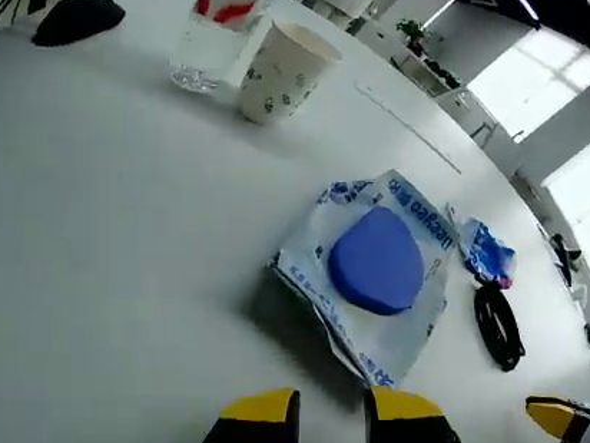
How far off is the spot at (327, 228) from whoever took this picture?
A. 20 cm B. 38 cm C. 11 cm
A

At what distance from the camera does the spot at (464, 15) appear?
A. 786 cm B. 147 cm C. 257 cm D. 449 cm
D

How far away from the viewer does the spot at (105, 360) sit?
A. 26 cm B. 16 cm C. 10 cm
C

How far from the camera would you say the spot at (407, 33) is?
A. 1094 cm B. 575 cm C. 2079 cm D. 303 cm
D

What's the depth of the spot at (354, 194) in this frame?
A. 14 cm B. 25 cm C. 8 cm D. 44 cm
B

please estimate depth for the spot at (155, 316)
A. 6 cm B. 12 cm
B

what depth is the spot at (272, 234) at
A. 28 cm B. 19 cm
B

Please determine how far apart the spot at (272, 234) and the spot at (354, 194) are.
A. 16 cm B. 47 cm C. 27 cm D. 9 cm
D

